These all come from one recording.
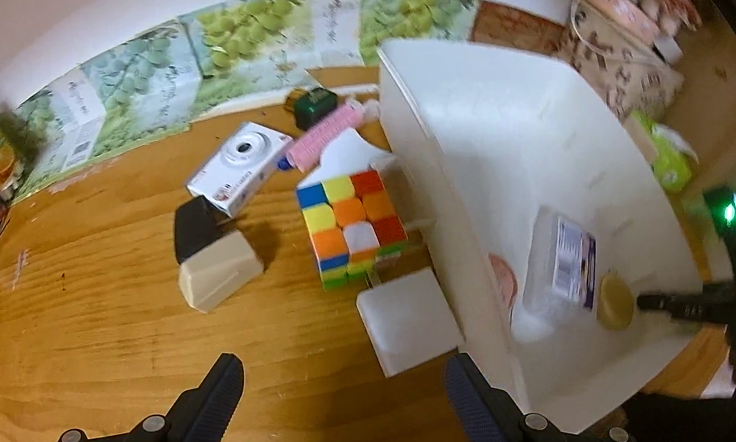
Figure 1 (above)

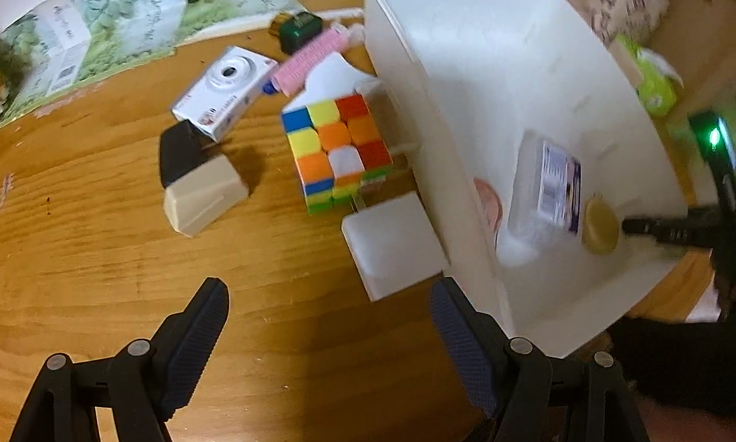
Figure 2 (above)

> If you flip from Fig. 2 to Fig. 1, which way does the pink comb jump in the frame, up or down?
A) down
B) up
A)
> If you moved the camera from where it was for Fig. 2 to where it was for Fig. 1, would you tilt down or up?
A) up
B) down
A)
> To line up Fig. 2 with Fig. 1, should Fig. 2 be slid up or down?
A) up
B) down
B)
